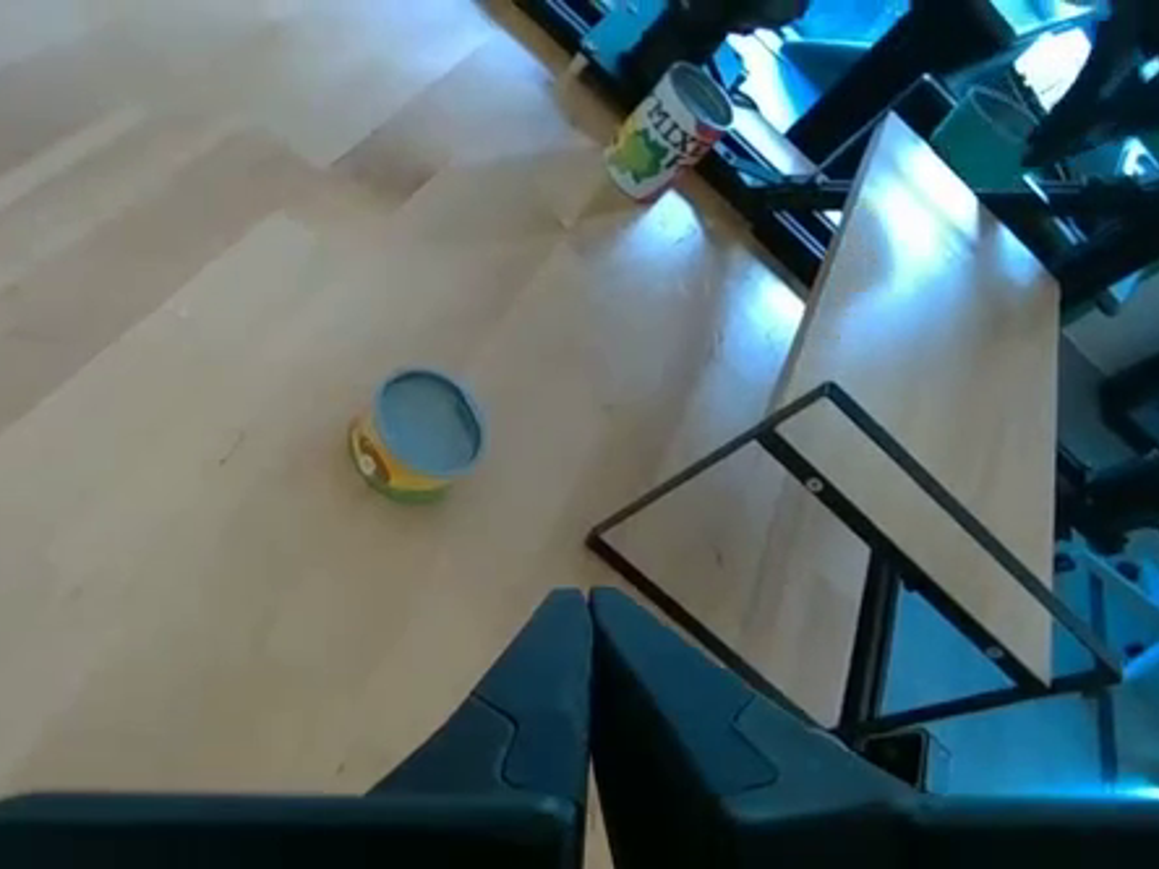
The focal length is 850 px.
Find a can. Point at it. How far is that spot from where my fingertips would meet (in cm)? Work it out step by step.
Where the fingertips would meet: pixel (576, 627), depth ~ 11.0 cm
Can: pixel (679, 118), depth ~ 61.7 cm
Ahead = object depth - fingertip depth = 61.7 - 11.0 = 50.7 cm
Right of the fingertips ~ 12.3 cm
Down from the fingertips ~ -28.4 cm
Total distance = sqrt(ahead**2 + right**2 + down**2) = sqrt(50.7**2 + 12.3**2 + (-28.4)**2) = 59.4 cm
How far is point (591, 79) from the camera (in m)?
0.716
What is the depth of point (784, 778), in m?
0.060
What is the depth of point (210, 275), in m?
0.442
